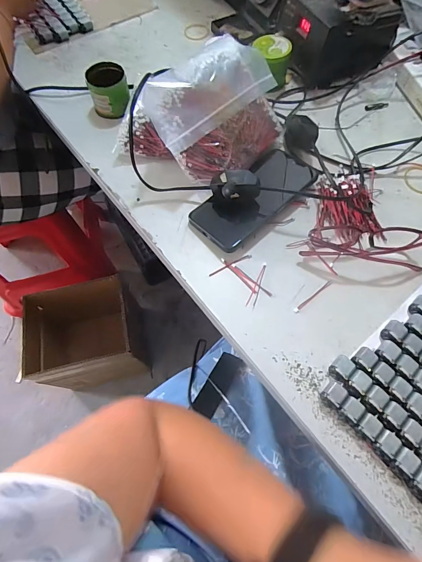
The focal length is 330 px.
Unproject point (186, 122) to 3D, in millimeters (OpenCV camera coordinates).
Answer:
(-29, -190, 384)

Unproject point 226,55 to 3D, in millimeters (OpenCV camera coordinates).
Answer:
(19, -275, 391)

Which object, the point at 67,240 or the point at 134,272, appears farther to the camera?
the point at 134,272

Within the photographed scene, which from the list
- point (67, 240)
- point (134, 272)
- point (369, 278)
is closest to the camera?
point (369, 278)

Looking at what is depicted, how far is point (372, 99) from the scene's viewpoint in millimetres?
502

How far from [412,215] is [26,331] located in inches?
34.62

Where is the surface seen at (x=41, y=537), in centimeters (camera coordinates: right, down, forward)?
(-8.1, 12.3, 15.8)

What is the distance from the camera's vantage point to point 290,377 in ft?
1.117

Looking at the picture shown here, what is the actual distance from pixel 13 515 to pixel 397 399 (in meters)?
0.319

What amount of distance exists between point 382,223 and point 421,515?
30.6 centimetres

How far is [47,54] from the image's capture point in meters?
0.536

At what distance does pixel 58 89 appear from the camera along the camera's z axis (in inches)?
19.99

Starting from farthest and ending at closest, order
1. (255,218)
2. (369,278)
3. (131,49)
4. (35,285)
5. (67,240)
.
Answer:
(35,285), (67,240), (131,49), (255,218), (369,278)

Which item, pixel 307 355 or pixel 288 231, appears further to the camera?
pixel 288 231

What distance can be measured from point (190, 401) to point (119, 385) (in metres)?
0.746

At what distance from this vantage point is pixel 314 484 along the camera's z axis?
41.0 centimetres

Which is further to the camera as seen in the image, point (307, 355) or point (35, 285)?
point (35, 285)

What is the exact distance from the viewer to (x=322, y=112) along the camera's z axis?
1.590ft

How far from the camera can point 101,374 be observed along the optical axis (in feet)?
3.373

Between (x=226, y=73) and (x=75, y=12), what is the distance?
38.1 centimetres

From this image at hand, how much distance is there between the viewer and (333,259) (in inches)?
15.42

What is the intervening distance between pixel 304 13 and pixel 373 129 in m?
0.191

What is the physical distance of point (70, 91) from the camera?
510 mm
